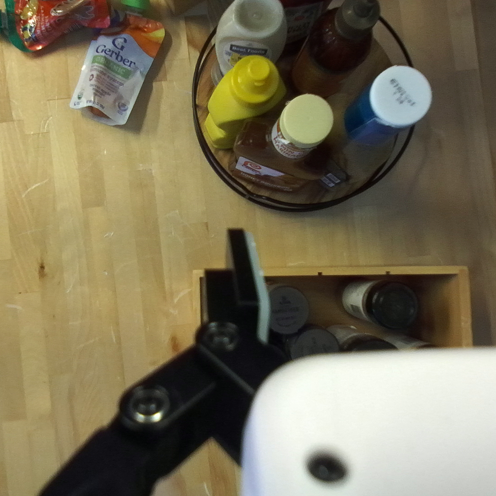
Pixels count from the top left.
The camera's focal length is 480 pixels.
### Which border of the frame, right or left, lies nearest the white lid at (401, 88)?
Right.

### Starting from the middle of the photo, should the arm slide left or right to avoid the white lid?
Left.

